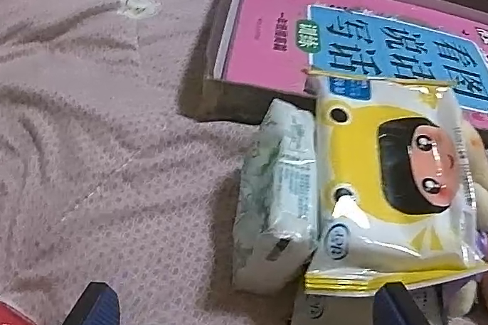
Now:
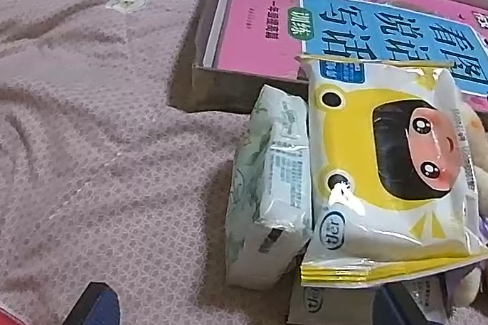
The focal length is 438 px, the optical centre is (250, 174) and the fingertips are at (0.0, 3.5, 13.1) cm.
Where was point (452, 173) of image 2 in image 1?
[451, 189]
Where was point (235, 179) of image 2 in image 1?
[243, 188]
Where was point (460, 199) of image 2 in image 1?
[458, 214]
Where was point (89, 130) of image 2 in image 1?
[100, 135]
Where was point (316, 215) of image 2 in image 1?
[321, 227]
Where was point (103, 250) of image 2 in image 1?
[113, 253]
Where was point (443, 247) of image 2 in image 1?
[441, 259]
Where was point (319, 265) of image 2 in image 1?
[323, 274]
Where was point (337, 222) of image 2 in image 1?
[342, 234]
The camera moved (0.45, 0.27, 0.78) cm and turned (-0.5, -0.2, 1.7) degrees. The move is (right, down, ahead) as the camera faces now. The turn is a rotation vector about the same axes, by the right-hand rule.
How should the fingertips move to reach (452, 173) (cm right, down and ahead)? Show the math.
Match in image 1: (451, 189)
Lens distortion: too large to triangulate
Estimated depth ≈ 17.0 cm
Right of the camera ≈ 8.5 cm
Down from the camera ≈ 0.0 cm
Offset = (right, down, depth) - fingertips = (8.5, 0.0, 17.0) - (0.0, 3.5, 13.1) = (8.5, -3.5, 3.9) cm
Is that point where the fingertips would close? no
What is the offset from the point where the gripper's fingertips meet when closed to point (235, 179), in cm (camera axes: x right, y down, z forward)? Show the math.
Match in image 1: (243, 188)
Lens distortion: small
With the camera's turn undone = (243, 188) rotated by (0.5, 0.2, -1.7) degrees = (245, 184)
Disparity in x = 245 - 235 = 10 px
Pixels from centre = 245 - 250 = -5 px
Depth = (focal length * move right - pixels from centre * move ahead) / disparity = (438 * 0.45 - (-5) * 0.78) / 10 = (197.1 - (-3.9)) / 10 = 201 / 10 = 20.1 cm
Right of the camera = (x - centre x) * depth / focal length = (235 - 250) * 20.1 / 438 = -0.7 cm
Down from the camera = (y - centre y) * depth / focal length = (179 - 174) * 20.1 / 438 = 0.2 cm
Offset = (right, down, depth) - fingertips = (-0.7, 0.2, 20.1) - (0.0, 3.5, 13.1) = (-0.7, -3.3, 7.0) cm
Is that point where the fingertips would close? no
